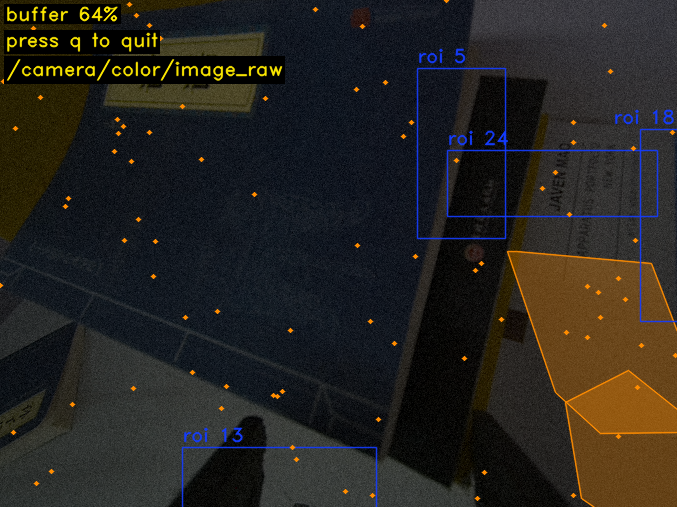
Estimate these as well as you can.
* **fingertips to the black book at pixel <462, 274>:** 2 inches.
